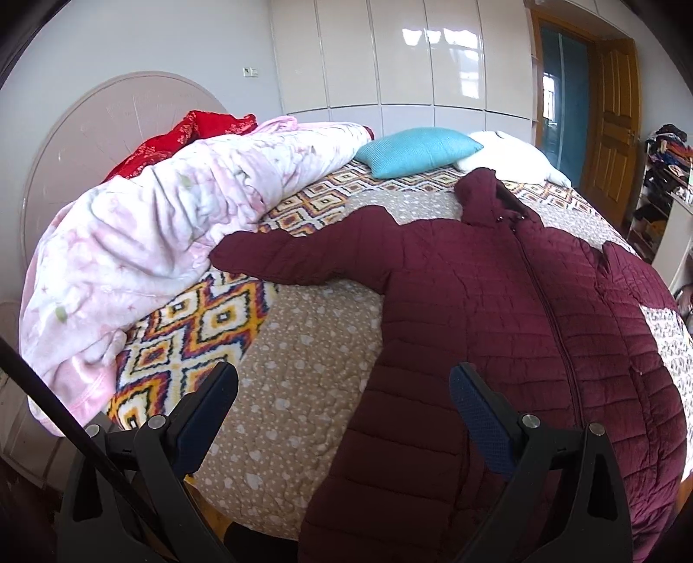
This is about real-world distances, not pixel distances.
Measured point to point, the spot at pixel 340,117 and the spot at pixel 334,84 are 12in apart.
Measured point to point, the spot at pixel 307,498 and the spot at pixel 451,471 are 5in apart.
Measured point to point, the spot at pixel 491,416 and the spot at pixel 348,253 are 13in apart.
